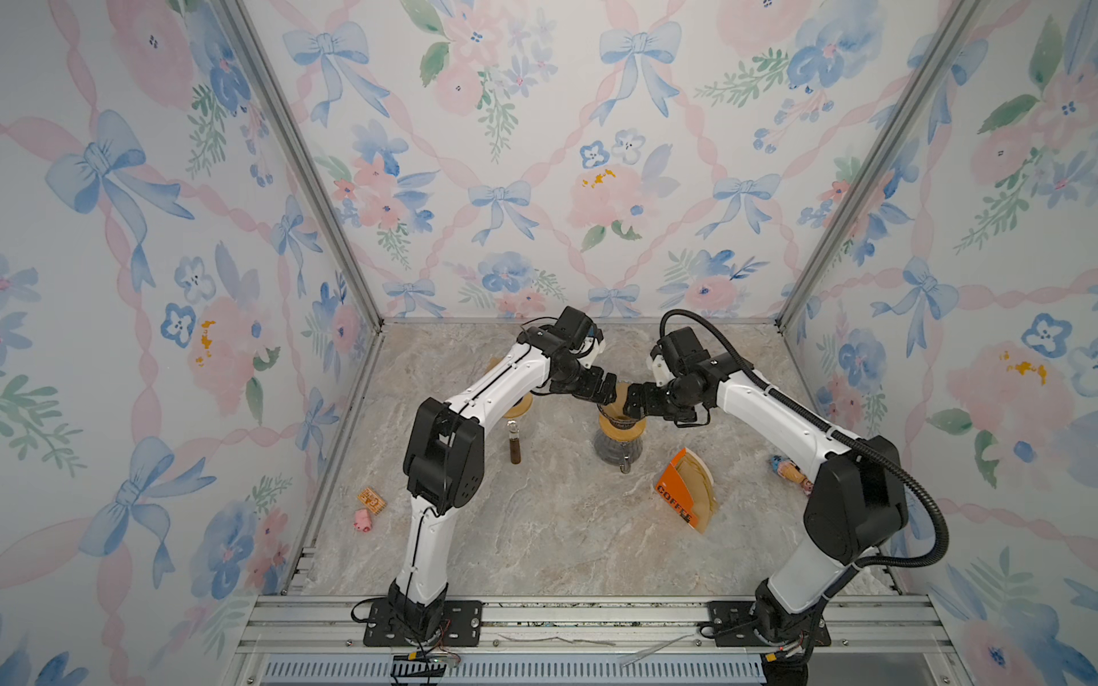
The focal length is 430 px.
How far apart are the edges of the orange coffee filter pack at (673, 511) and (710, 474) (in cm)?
10.8
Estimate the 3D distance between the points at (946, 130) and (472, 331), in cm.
109.8
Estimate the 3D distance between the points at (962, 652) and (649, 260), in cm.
97.8
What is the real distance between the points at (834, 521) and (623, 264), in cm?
80.8
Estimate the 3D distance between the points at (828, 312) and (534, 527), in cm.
91.1
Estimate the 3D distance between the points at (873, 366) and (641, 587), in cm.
68.9
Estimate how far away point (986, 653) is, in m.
0.685
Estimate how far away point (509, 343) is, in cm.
120.2
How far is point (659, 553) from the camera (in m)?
0.840
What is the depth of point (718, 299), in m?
1.245
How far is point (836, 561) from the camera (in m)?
0.492
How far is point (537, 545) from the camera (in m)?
0.847
